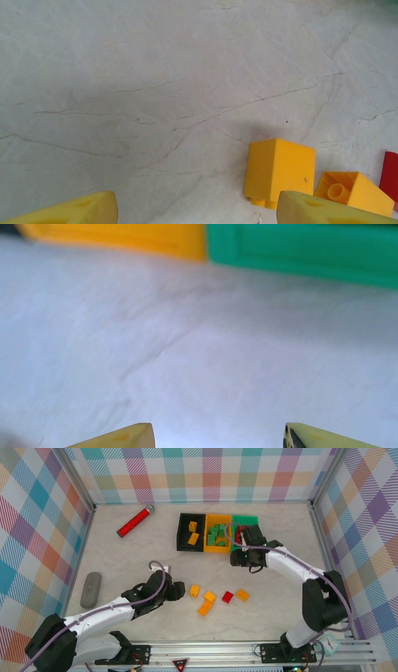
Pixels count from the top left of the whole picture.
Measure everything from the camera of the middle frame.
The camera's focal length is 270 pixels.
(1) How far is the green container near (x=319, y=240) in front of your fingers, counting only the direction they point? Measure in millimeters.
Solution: 60 mm
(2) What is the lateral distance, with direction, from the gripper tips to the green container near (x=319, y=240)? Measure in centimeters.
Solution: 4.6 cm to the right
